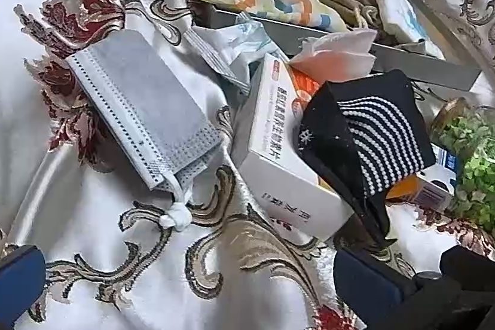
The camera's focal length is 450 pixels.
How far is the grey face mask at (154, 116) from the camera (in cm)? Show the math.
Actual size ~ 9.6 cm
Edge pixels: (107, 36), (193, 184)
Apparent size = sqrt((193 - 107)**2 + (184 - 36)**2) = 171 px
Distance = focal length * actual size / apparent size = 450 * 9.6 / 171 = 25.3 cm
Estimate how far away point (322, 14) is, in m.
0.415
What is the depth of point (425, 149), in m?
0.260
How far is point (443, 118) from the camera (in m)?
0.375
